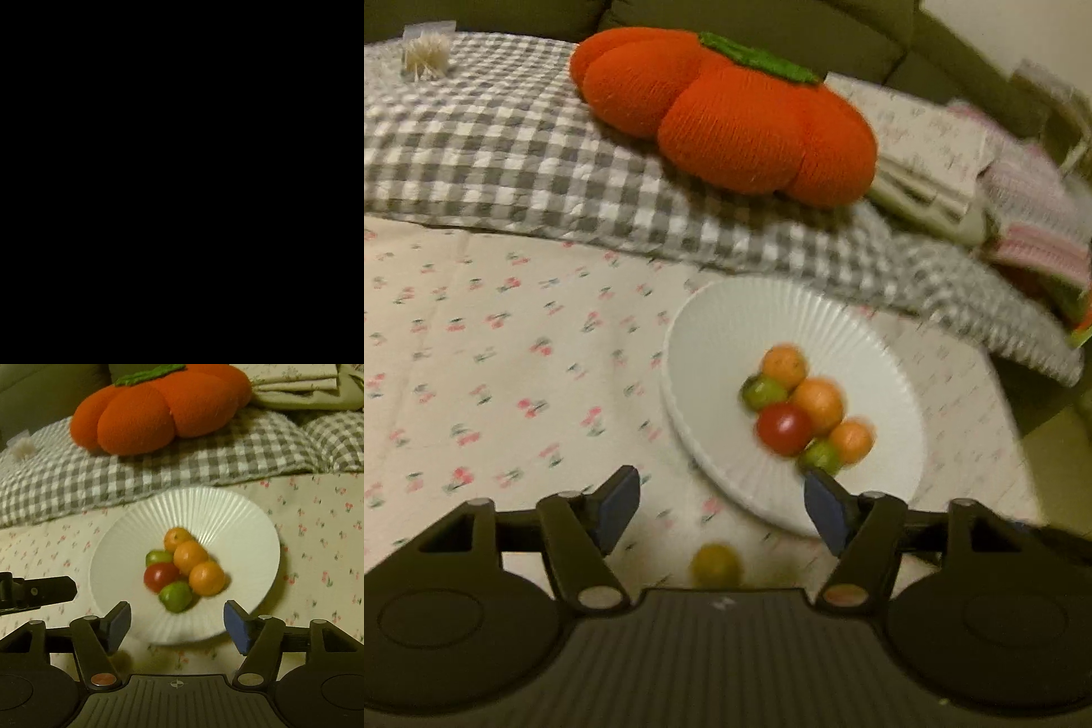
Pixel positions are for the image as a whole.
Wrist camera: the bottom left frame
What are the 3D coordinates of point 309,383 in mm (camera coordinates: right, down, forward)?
(262, -332, 384)

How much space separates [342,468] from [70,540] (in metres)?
0.455

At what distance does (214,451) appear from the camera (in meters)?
0.381

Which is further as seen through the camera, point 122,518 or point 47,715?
point 122,518

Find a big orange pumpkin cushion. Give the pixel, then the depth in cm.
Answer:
(157,411), 33.4 cm

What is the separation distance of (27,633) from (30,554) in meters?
0.384

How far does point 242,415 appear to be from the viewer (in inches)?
17.46

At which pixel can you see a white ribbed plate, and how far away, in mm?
[210,514], 315 mm

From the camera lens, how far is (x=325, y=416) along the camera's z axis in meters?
0.411

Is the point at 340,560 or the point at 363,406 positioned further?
the point at 363,406

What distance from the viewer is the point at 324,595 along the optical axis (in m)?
0.231

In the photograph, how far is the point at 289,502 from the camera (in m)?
0.325

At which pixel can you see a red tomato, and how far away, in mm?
(160, 577), 253 mm

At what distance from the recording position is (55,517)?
1.405 feet

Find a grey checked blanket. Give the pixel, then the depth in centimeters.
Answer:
(144, 472), 39.5 centimeters

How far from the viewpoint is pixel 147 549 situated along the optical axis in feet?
1.029

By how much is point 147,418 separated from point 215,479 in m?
0.139

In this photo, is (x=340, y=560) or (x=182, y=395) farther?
(x=182, y=395)

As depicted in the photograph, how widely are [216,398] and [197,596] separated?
0.950ft

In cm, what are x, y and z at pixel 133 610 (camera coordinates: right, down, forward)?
(-4.9, 6.6, 24.5)

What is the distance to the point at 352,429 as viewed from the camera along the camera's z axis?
34.6cm
